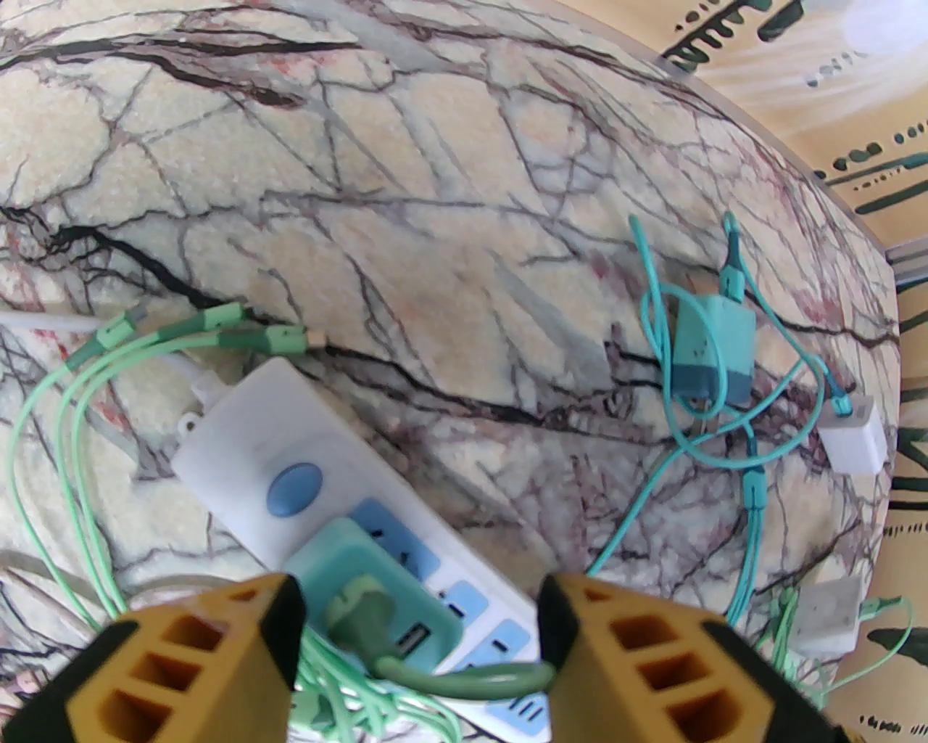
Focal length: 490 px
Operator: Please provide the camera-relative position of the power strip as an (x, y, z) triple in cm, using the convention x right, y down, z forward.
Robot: [-4.7, 3.1, 14.0]
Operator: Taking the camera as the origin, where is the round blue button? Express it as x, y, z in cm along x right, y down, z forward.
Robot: [-3.9, 4.0, 14.1]
